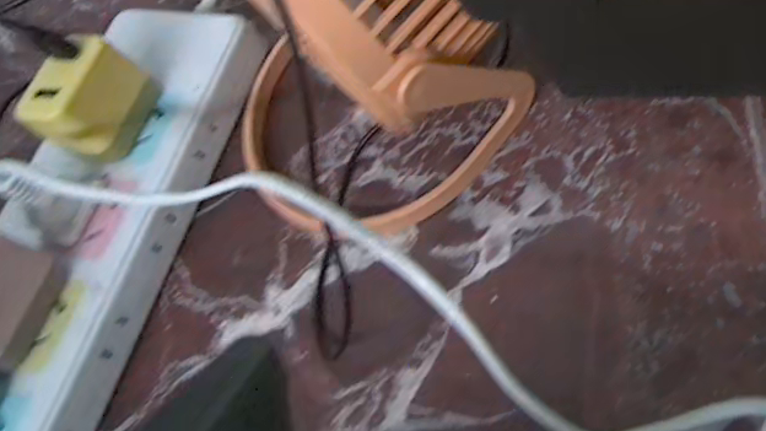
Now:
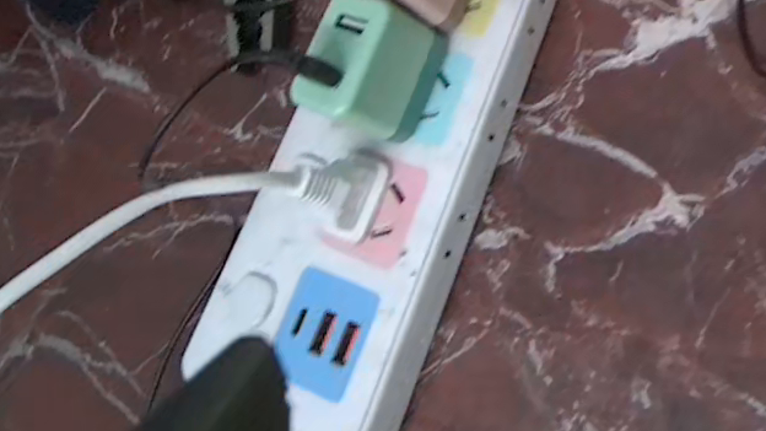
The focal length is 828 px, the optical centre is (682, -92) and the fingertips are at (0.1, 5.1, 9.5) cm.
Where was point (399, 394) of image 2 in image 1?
out of view
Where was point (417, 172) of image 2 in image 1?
out of view
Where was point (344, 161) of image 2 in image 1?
out of view
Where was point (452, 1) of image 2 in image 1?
[7, 340]
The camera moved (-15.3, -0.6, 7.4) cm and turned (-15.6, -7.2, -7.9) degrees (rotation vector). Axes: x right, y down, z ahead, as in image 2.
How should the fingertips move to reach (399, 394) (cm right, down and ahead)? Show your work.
Match in image 1: out of view, so can't triangulate
Estimated depth: about 30.0 cm
Right of the camera: about -10.3 cm
Down from the camera: about 16.5 cm
From the fingertips = (right, down, depth) - fingertips = (-10.3, 16.5, 30.0) - (0.1, 5.1, 9.5) = (-10.4, 11.4, 20.5) cm
Between the fingers? no
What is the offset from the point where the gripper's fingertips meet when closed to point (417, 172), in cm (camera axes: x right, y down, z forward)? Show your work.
Match in image 1: out of view, so can't triangulate
Estimated depth: about 31.4 cm
Right of the camera: about -10.0 cm
Down from the camera: about 9.4 cm
From the fingertips = (right, down, depth) - fingertips = (-10.0, 9.4, 31.4) - (0.1, 5.1, 9.5) = (-10.1, 4.3, 21.9) cm
Between the fingers? no
